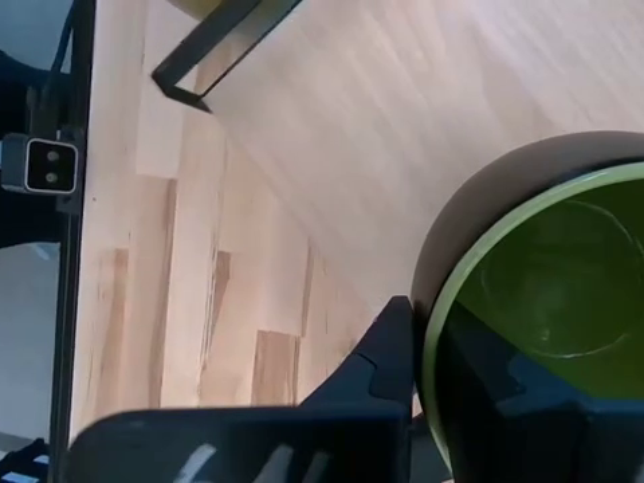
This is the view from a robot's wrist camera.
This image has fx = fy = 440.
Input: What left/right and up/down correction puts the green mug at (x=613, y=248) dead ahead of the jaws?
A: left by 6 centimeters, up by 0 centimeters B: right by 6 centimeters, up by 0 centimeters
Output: B
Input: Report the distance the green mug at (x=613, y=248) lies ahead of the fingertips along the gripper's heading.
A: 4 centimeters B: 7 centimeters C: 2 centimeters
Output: A
